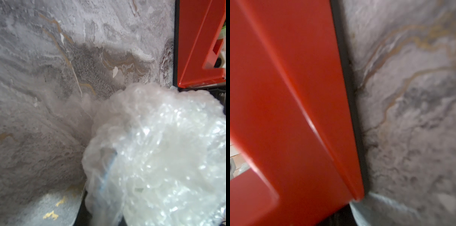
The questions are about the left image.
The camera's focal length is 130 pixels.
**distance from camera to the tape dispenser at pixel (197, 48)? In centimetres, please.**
Approx. 23.0 cm.

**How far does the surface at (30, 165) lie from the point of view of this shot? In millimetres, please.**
Approx. 84 mm.

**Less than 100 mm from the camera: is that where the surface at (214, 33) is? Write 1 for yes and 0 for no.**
0

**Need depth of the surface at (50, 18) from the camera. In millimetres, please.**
Approx. 93 mm.

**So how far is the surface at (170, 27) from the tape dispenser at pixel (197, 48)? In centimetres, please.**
Approx. 5.7 cm.

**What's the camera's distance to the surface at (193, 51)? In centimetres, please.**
Approx. 23.3 cm.

